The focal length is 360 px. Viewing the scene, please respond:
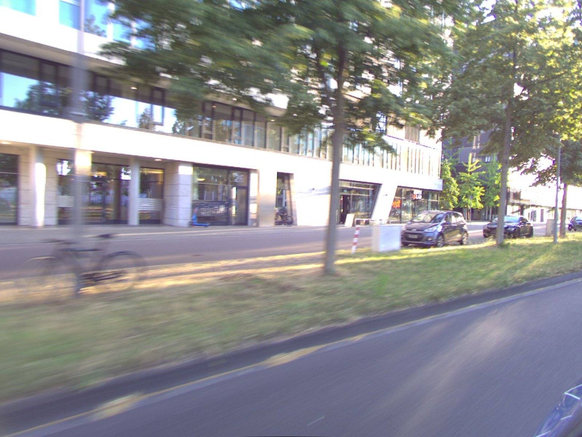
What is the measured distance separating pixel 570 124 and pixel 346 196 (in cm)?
2172

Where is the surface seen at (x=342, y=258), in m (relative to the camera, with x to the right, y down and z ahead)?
(1.39, 1.05, 9.86)

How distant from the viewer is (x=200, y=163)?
2015 centimetres

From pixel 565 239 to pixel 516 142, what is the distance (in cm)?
519

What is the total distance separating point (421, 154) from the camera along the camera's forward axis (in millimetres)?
35424

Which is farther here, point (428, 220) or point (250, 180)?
point (250, 180)

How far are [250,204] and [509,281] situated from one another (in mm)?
16883

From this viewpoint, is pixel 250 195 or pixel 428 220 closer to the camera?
pixel 428 220

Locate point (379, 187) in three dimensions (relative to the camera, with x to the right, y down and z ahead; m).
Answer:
(7.63, -2.54, 31.23)

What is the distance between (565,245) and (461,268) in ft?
29.4

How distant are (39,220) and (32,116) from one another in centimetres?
425

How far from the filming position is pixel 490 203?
2029 inches

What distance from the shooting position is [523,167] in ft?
67.5

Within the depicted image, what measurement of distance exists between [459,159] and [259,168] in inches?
1794

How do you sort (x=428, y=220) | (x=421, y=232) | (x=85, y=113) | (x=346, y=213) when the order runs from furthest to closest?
(x=346, y=213), (x=428, y=220), (x=421, y=232), (x=85, y=113)

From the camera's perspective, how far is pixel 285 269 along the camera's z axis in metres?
7.81

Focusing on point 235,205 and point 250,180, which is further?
point 235,205

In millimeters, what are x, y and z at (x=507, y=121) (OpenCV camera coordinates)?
(8266, -3572, 13827)

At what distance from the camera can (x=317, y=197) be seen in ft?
84.4

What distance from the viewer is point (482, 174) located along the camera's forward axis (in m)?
54.4

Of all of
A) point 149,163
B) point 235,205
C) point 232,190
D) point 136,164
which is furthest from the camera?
point 235,205

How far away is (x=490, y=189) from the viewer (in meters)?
50.8

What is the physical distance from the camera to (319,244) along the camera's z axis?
14717 millimetres
